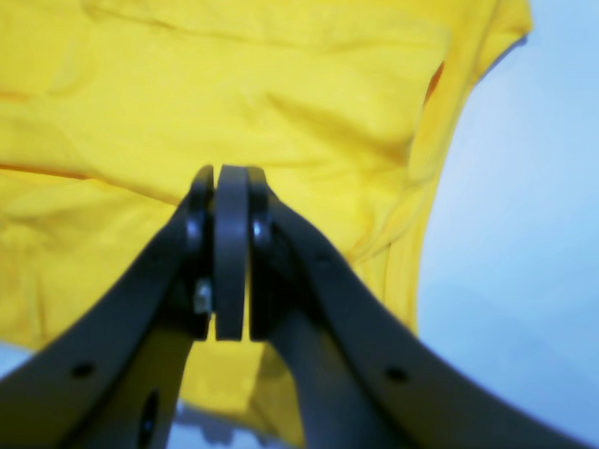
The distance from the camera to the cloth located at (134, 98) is 22.5 centimeters.
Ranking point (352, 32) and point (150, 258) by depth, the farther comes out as point (352, 32).
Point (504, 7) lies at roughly 20.6 centimeters from the camera.
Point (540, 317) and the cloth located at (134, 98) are 24.6 centimeters apart.
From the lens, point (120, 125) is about 22.5 centimeters away.
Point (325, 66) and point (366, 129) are 4.0 centimeters apart.
